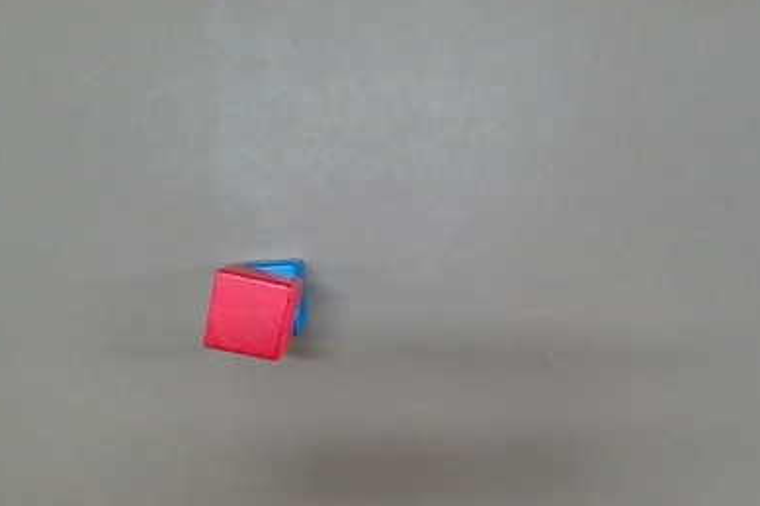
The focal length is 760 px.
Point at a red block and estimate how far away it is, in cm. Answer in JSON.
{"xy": [253, 307], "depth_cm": 45.7}
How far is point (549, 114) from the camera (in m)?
0.538
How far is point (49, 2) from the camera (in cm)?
52.6
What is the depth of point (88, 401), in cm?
57.3
